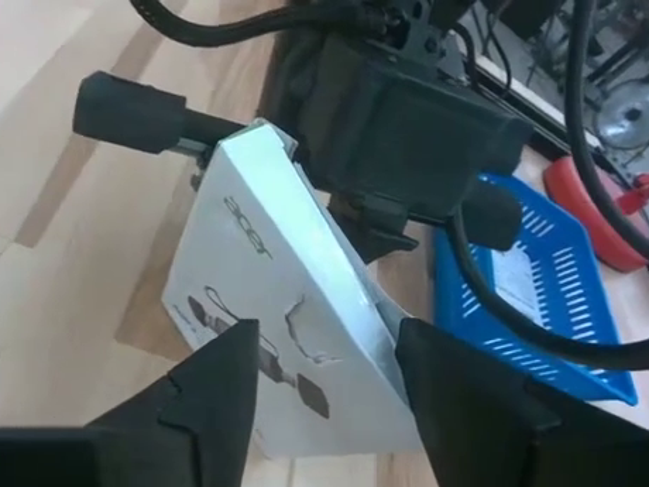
Query: How far does the arm still need to advance before the fingertips are even with the small basket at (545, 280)? In millimetres, please. No need to be exact. Leave out the unit.
Result: 218
Query: Need the left-right offset of the small basket wrt the fingertips. In millimetres, please. No need to be exact.
Result: right: 181
